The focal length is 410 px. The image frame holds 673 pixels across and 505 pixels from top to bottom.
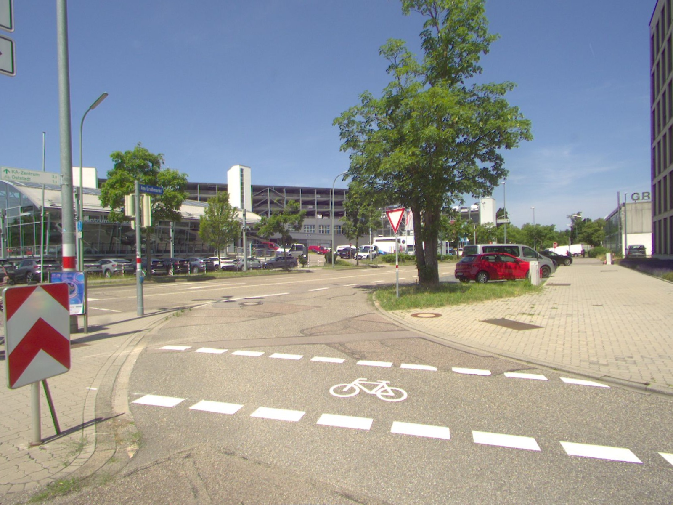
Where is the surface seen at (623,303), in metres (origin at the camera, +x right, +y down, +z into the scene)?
(7.86, 1.34, 11.85)

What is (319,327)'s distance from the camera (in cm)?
913

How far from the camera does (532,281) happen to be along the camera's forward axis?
18161mm

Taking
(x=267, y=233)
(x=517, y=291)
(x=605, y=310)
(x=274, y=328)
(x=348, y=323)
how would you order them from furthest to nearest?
(x=267, y=233)
(x=517, y=291)
(x=605, y=310)
(x=348, y=323)
(x=274, y=328)

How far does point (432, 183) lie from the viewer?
13.1m

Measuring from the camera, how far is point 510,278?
19.9 meters

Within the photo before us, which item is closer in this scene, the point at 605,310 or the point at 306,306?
the point at 605,310

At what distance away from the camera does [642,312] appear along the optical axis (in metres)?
10.1

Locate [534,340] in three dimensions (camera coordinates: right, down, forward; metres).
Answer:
(3.60, 1.54, 7.75)

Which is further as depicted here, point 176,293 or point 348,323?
point 176,293

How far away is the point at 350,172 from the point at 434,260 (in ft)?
16.3

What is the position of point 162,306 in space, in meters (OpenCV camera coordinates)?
(-5.59, 1.66, 12.93)

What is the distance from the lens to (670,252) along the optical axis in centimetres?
3609

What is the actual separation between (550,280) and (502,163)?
28.8ft

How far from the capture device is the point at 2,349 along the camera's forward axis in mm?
6740

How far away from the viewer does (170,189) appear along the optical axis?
23.8 m

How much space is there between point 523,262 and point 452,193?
8.59 m

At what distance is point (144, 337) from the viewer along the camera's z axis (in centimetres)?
796

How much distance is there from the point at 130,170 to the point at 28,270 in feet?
29.9

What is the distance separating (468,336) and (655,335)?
10.5ft

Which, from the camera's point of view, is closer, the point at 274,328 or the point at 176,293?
the point at 274,328

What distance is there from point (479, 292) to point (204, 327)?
9.32 m

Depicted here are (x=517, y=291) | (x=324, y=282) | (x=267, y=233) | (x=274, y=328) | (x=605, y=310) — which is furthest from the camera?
(x=267, y=233)
